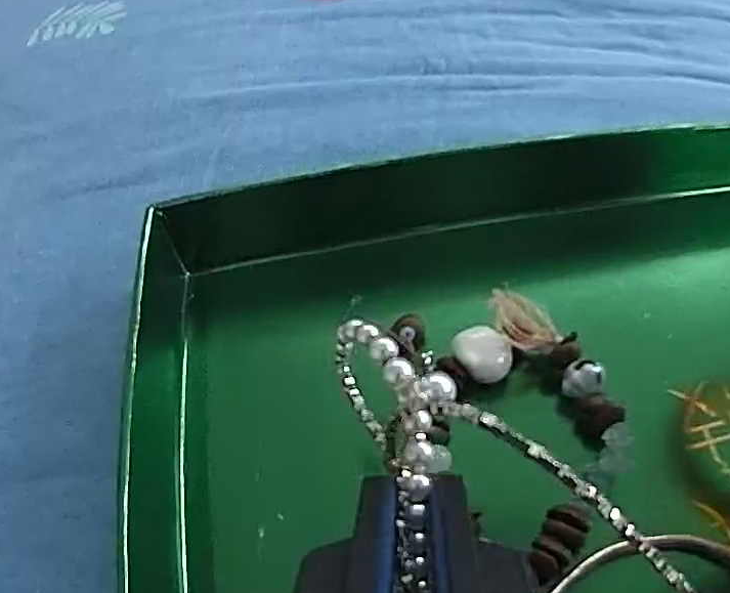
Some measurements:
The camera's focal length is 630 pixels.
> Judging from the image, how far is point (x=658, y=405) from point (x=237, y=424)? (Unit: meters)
0.120 metres
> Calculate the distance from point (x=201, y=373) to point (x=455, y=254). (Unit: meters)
0.088 metres
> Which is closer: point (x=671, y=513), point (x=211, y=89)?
point (x=671, y=513)
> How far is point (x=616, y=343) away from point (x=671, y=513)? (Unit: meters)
0.054 metres
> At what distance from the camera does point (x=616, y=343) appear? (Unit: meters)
0.175 metres
